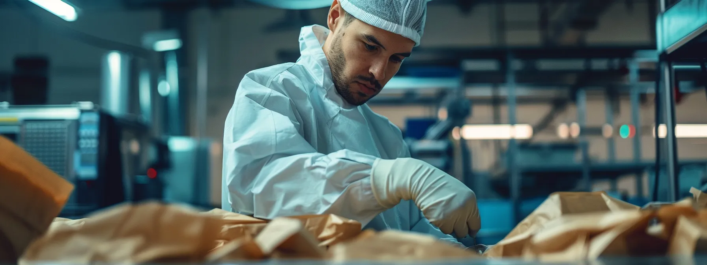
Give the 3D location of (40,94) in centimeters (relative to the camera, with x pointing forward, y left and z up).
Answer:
(273, 174, 21)

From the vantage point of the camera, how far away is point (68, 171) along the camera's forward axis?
251cm

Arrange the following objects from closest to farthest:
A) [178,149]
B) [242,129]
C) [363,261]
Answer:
[363,261] < [242,129] < [178,149]

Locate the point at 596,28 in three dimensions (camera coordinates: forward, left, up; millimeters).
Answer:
(7160, -3543, 1517)

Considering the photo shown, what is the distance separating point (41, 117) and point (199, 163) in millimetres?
2925

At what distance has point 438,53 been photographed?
4.62 m

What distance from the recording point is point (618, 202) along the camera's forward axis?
0.66 metres

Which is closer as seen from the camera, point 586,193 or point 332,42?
point 586,193

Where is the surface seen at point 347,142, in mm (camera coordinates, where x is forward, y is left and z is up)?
(1142, 14, -24)

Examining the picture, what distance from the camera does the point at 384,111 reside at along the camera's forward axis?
788cm

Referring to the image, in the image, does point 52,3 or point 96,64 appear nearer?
point 52,3

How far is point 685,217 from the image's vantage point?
0.48 m

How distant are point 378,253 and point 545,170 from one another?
4.93m

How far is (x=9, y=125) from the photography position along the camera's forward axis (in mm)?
2439

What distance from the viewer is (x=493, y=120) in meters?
7.96

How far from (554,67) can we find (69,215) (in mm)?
5908

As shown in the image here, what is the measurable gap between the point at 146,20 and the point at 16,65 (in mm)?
5261

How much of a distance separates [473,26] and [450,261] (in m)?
7.65

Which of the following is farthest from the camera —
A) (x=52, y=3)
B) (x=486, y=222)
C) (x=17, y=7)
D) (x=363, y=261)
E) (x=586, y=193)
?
(x=17, y=7)

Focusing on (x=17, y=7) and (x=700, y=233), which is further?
(x=17, y=7)

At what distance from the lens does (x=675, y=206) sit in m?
0.50

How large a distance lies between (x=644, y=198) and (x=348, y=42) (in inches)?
164

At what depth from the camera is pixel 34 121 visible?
246cm
